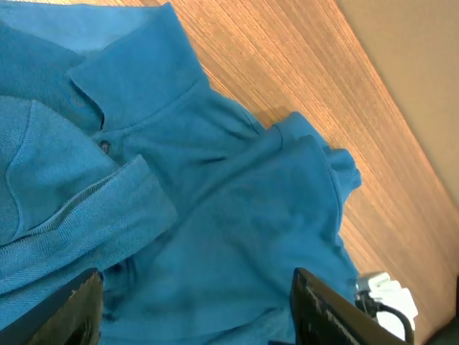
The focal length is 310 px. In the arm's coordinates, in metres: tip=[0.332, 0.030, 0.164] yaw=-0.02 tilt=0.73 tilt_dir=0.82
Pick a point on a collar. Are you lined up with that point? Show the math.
Collar: pixel (133, 81)
Where the gripper would land, going straight down: (91, 231)
Gap right in the image ≈ 0.038 m
Gap up in the image ≈ 0.127 m
Image right, in the arm's axes = (cos(yaw), sin(yaw)) = (cos(-0.02), sin(-0.02)) = (1.000, -0.020)
Image up, in the arm's axes = (-sin(yaw), cos(yaw)) = (0.020, 1.000)
Move = gap right × image right + gap up × image up = 0.038 × (1.000, -0.020) + 0.127 × (0.020, 1.000) = (0.041, 0.126) m
Goal = tip + move = (0.332, 0.030) + (0.041, 0.126) = (0.373, 0.156) m
Distance to move = √(0.041² + 0.126²) = 0.133 m
Lined up (within 0.02 m)? 0.133 ≥ 0.02, so no
